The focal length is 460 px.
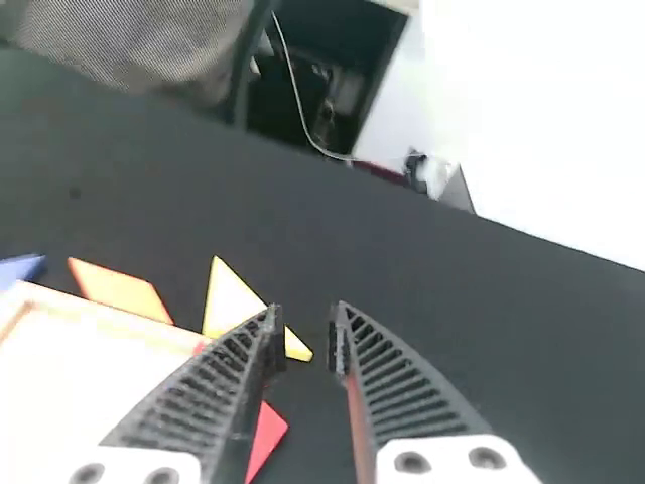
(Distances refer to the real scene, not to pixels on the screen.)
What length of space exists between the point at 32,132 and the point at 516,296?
0.41 metres

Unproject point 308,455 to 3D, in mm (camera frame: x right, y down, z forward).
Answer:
(-4, 117, 243)

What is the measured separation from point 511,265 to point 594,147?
79.9 cm

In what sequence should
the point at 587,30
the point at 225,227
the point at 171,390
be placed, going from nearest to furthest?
1. the point at 171,390
2. the point at 225,227
3. the point at 587,30

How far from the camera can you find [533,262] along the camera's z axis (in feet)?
1.39

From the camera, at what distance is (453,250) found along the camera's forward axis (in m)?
0.40

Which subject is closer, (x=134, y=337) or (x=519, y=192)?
(x=134, y=337)

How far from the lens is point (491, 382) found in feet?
1.04

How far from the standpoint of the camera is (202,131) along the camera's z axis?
1.401ft

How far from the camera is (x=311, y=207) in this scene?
39.1cm

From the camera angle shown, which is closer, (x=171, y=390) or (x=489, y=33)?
(x=171, y=390)

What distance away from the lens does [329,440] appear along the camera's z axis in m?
0.25

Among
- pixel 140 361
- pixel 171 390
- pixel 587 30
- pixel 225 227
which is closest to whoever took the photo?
pixel 171 390

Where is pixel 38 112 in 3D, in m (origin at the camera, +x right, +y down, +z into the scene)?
(-0.233, -0.102, 0.384)

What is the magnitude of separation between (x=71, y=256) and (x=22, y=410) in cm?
10.1

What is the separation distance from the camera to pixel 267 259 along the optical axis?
1.092 feet

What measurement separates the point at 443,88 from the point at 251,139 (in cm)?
83.9

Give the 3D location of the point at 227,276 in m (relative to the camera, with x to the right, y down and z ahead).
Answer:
(-0.061, 0.029, 0.313)

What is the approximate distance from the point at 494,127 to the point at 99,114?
96.6 centimetres

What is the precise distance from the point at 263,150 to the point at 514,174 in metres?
0.91

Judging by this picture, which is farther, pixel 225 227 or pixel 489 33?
pixel 489 33

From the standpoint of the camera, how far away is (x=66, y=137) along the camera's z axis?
0.37 m

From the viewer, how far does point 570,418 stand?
315 mm
